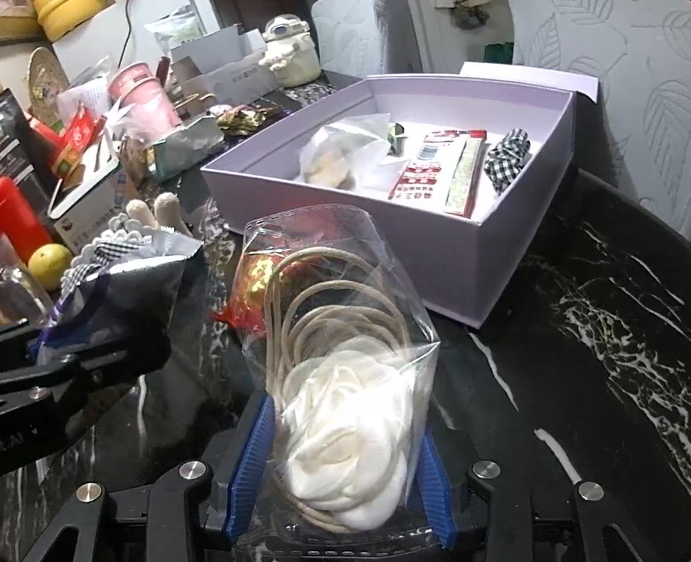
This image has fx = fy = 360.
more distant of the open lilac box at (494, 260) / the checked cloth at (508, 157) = The checked cloth.
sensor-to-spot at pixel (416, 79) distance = 32.4 cm.
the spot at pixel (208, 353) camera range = 19.9 cm.
